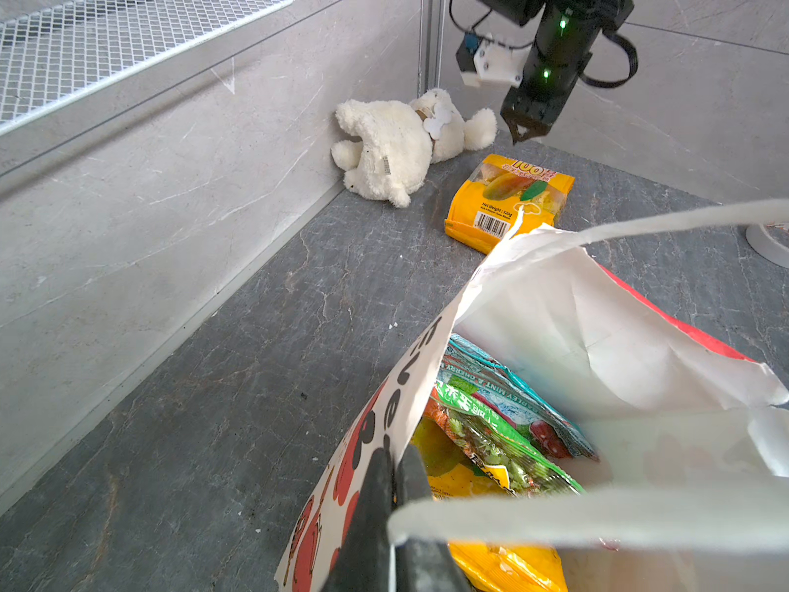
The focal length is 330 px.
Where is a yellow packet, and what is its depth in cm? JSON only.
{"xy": [506, 186], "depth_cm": 47.4}
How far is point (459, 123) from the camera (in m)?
0.56
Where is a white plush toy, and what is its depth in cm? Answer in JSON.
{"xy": [414, 134], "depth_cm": 51.0}
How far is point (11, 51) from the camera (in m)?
0.21
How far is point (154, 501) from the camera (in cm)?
32.5
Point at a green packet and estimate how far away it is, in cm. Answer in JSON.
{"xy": [516, 461], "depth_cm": 22.6}
